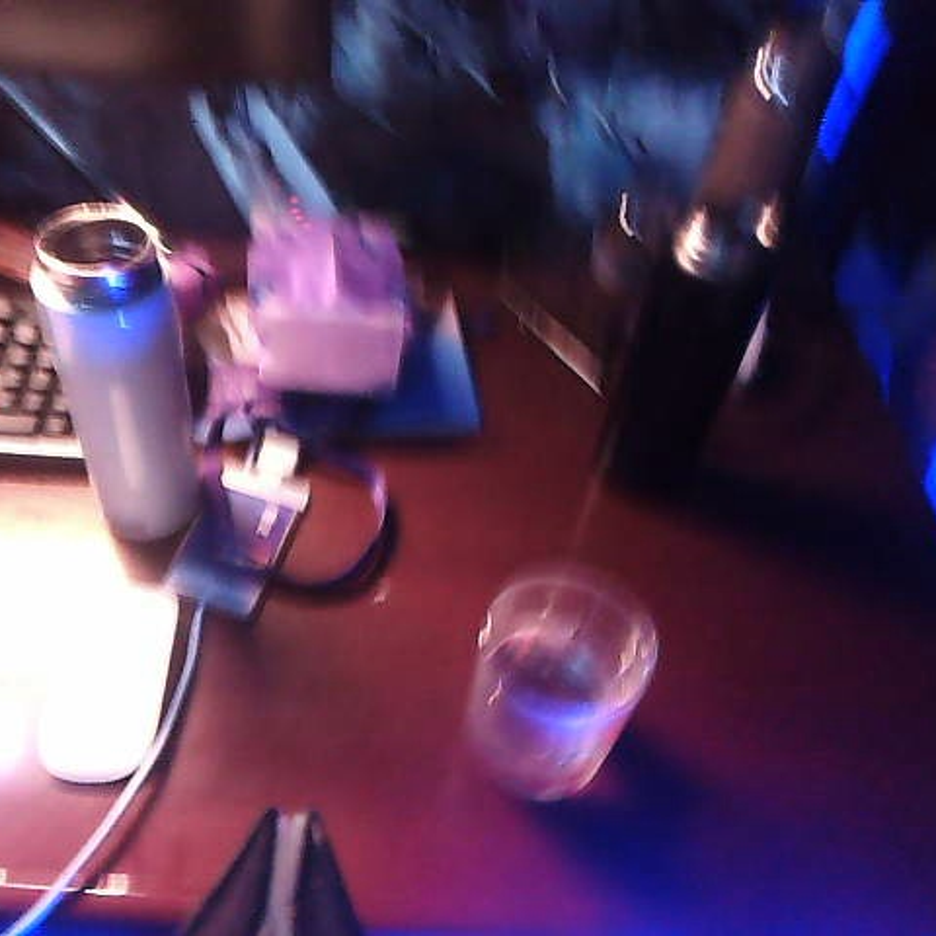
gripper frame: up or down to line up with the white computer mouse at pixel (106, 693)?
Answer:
down
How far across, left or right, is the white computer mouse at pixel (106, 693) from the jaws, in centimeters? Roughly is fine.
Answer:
14 centimeters left
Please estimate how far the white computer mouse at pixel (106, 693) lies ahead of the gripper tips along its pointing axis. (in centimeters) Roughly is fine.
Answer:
29 centimeters
